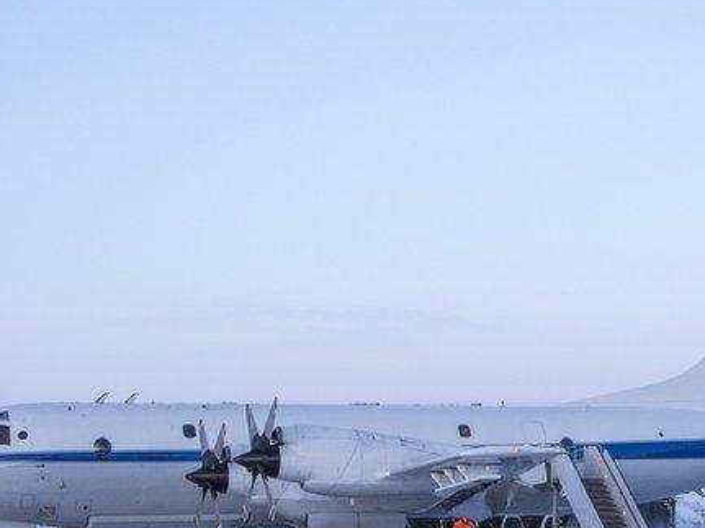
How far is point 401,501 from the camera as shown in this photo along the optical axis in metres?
34.2

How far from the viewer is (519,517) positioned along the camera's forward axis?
125 feet

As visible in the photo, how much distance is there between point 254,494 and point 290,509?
125 cm

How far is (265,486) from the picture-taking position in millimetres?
33900

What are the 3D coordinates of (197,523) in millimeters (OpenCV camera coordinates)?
(-3958, 6648, 37647)

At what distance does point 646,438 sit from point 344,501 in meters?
10.1

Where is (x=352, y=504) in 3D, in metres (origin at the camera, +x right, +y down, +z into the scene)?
(0.00, 5.66, 34.41)

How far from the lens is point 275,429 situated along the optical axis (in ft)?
113

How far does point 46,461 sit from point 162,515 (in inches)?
128

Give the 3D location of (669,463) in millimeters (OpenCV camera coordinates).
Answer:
(8807, 5541, 40017)

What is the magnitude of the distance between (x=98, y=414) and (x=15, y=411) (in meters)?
2.02

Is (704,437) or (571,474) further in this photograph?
(704,437)

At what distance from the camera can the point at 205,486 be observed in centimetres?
3464

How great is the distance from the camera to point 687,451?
131 feet

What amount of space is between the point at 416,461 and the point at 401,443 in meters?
0.93

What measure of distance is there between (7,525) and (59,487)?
1.84 m

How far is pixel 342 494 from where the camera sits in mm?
33503

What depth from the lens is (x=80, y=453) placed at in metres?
36.5

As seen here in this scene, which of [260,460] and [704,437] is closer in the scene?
[260,460]

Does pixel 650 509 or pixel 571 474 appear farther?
pixel 650 509

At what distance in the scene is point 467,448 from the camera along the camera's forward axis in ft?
119
